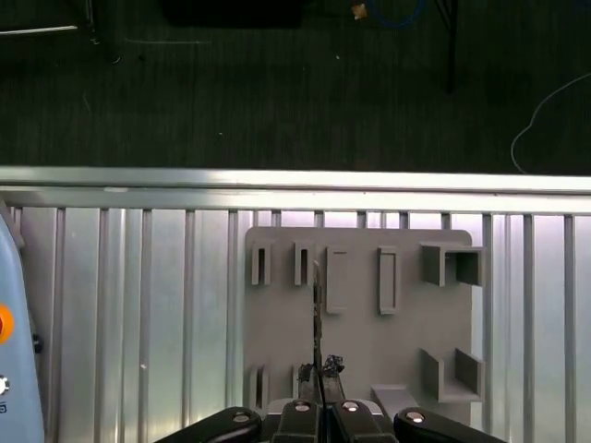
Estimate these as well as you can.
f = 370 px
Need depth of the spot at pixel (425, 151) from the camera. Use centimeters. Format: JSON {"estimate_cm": 116.4}
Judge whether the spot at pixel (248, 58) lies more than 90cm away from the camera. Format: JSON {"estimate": true}
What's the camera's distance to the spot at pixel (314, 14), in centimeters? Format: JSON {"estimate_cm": 116.8}
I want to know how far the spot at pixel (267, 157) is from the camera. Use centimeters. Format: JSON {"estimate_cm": 115.1}
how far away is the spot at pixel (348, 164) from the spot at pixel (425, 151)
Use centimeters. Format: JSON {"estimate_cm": 25.0}
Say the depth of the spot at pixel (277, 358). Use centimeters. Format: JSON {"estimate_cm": 32.9}
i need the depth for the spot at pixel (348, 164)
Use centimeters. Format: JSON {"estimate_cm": 115.7}
